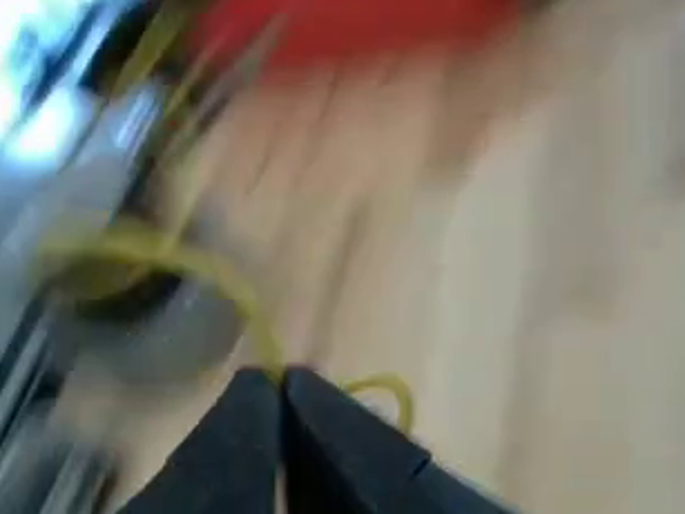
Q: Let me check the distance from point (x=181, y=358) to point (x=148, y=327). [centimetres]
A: In the real scene, point (x=181, y=358) and point (x=148, y=327) are separated by 2.8 centimetres, point to point.
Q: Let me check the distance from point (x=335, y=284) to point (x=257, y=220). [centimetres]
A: In the real scene, point (x=335, y=284) and point (x=257, y=220) are separated by 10.3 centimetres, point to point.
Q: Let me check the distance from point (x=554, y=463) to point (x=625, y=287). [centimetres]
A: In the real scene, point (x=554, y=463) and point (x=625, y=287) are separated by 10.7 centimetres, point to point.
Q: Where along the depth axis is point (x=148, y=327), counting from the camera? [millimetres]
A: The range from the camera to point (x=148, y=327) is 433 millimetres.
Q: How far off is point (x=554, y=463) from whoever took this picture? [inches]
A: The z-distance from the camera to point (x=554, y=463) is 14.1 inches.
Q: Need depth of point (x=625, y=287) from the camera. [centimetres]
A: The range from the camera to point (x=625, y=287) is 41.0 centimetres.
